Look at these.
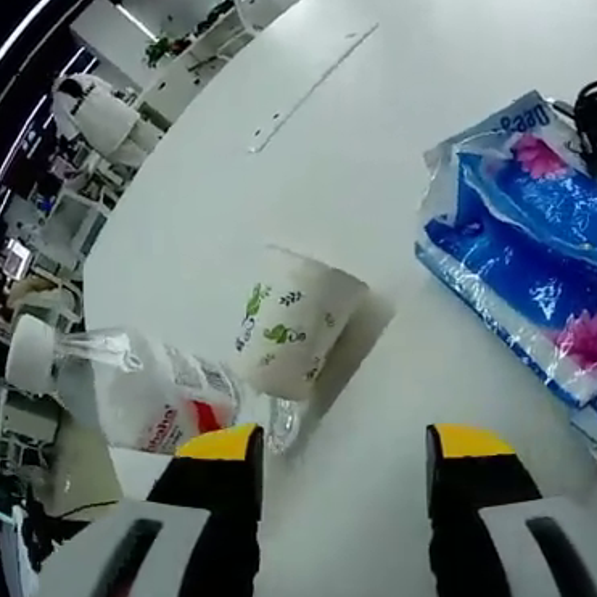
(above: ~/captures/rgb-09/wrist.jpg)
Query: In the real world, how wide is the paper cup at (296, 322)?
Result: Roughly 0.05 metres.
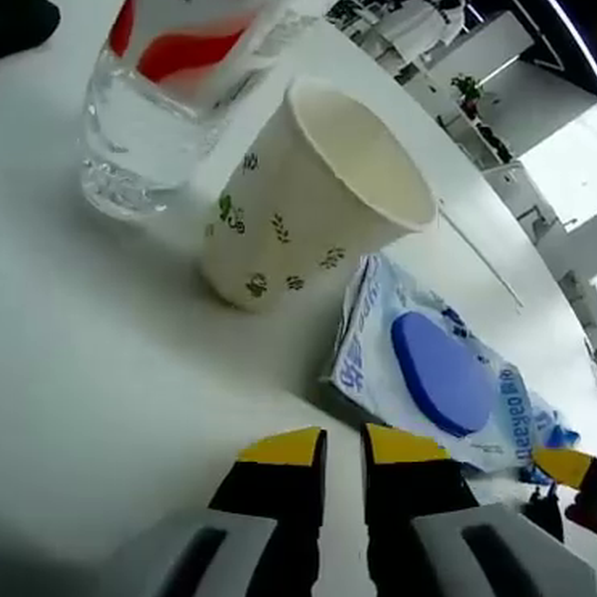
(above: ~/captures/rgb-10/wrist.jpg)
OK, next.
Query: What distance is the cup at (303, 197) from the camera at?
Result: Roughly 0.09 metres from the viewpoint.
